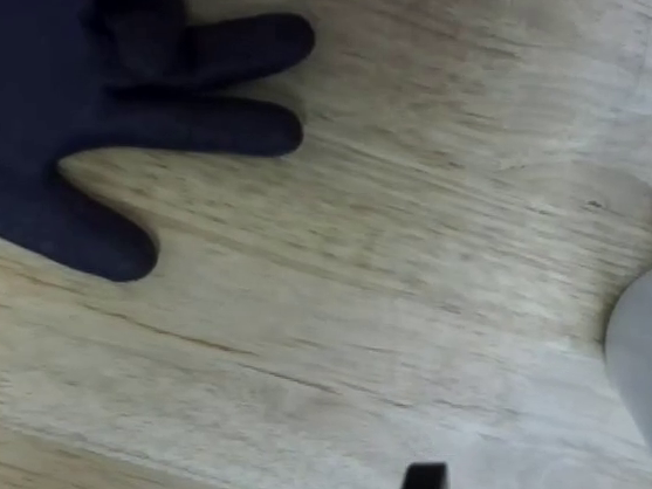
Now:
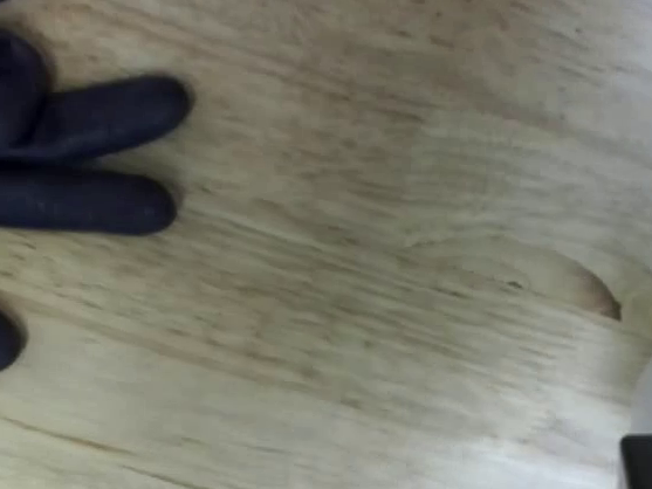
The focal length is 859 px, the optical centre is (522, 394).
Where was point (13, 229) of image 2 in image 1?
[148, 151]
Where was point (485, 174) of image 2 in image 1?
[571, 106]
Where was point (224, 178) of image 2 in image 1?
[341, 107]
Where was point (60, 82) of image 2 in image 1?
[193, 17]
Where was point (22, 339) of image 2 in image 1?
[156, 251]
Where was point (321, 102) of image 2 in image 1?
[429, 39]
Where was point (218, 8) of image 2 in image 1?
out of view
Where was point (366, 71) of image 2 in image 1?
[469, 12]
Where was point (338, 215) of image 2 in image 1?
[442, 141]
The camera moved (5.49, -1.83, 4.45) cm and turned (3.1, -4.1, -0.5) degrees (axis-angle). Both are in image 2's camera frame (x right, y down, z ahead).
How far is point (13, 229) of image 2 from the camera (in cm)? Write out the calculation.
Same point in image 1: (148, 151)
Lens distortion: small
Corrected for the turn = (148, 151) rotated by (-3.1, 4.1, 0.5) degrees = (225, 204)
Shift in x = 225 - 13 = 212 px
Pixels from centre = 225 - 522 = -297 px
Depth = (focal length * move right - pixels from centre * move ahead) / shift = (859 * 5.49 - (-297) * 4.45) / 212 = (4715.91 - (-1321.65)) / 212 = 6037.56 / 212 = 28.5 cm
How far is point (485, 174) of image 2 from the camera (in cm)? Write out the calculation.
Same point in image 1: (571, 106)
Lens distortion: small
Corrected for the turn = (571, 106) rotated by (-3.1, 4.1, 0.5) degrees = (634, 156)
Shift in x = 634 - 485 = 149 px
Pixels from centre = 634 - 522 = 112 px
Depth = (focal length * move right - pixels from centre * move ahead) / shift = (859 * 5.49 - 112 * 4.45) / 149 = (4715.91 - 498.4) / 149 = 4217.51 / 149 = 28.3 cm
